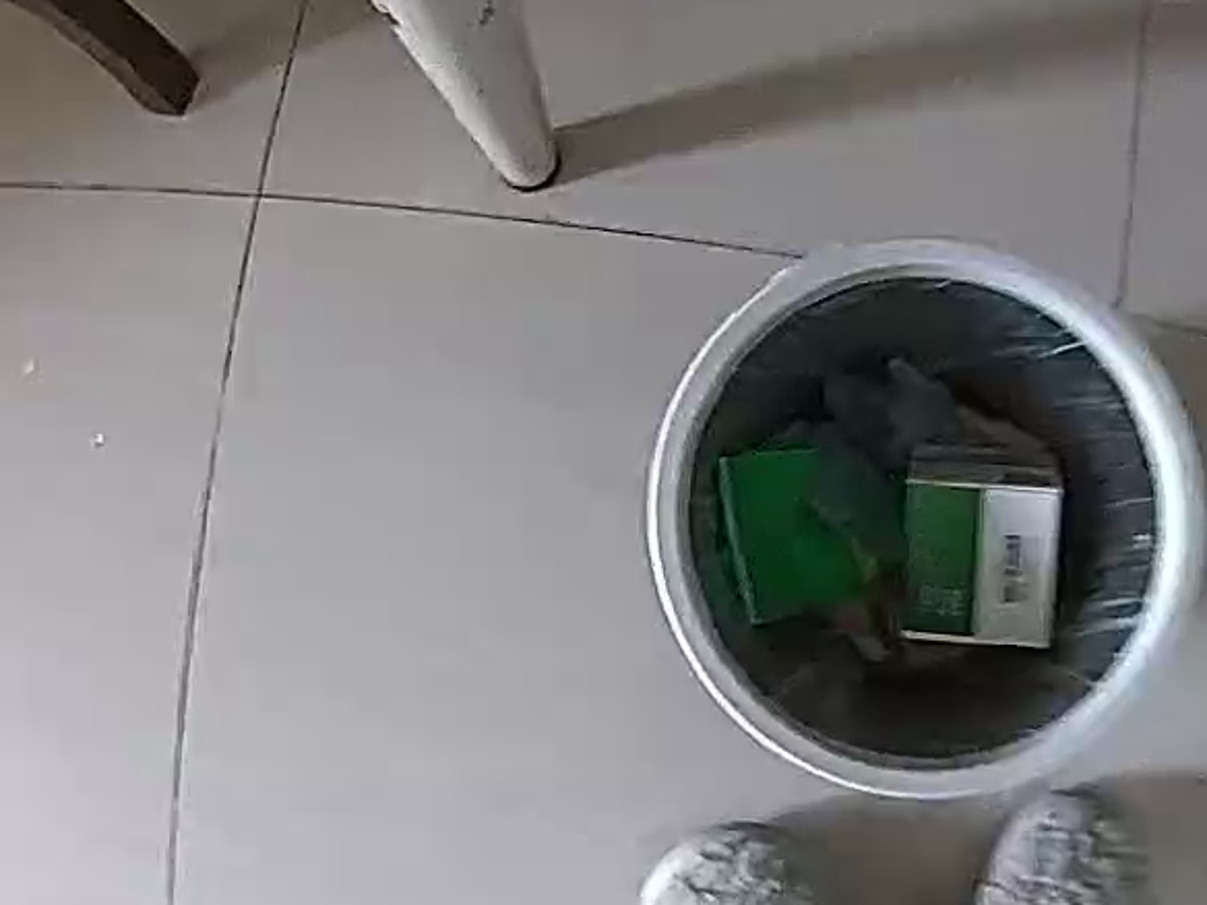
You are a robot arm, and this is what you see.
Toward which side of the frame must the white round trash bin at pixel (1137, 534) be moved to get to the green flat packet at pixel (786, 534)? Select left or right.
[A] right [B] left
B
Going by the photo, to move the green-and-white box at pixel (980, 556) to where the green flat packet at pixel (786, 534) is, would you go right or left?
[A] left [B] right
A
Hey, can you tell me if the white round trash bin at pixel (1137, 534) is narrower than 4 inches?
[A] Yes [B] No
B
